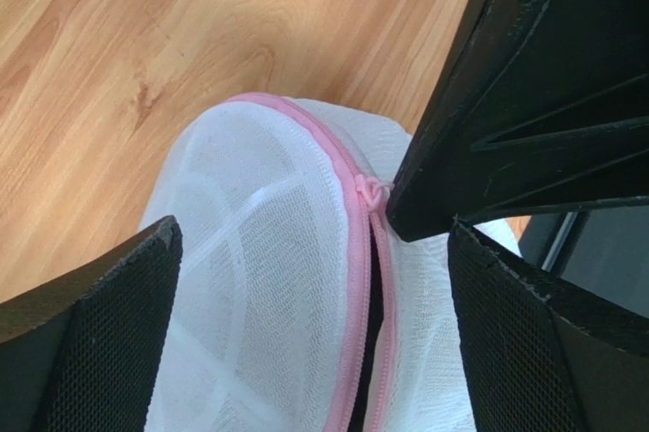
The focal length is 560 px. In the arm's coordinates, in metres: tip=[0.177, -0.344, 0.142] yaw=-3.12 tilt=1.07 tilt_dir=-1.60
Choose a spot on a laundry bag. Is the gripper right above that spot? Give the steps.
Laundry bag: pixel (283, 164)
Spot straight below the gripper: (310, 236)
Error right in the picture ~ -0.008 m
Error up in the picture ~ 0.022 m
Picture right, in the arm's axes = (cos(yaw), sin(yaw)) = (cos(-3.12), sin(-3.12)) = (-1.000, -0.022)
Picture up, in the arm's axes = (-sin(yaw), cos(yaw)) = (0.022, -1.000)
Move = error right * picture right + error up * picture up = -0.008 * (-1.000, -0.022) + 0.022 * (0.022, -1.000) = (0.008, -0.022) m
Target = tip + move = (0.177, -0.344) + (0.008, -0.022) = (0.185, -0.366) m
Length of the move = sqrt(0.008**2 + (-0.022)**2) = 0.023 m
Lined up (within 0.02 m)? 0.023 >= 0.02, so no
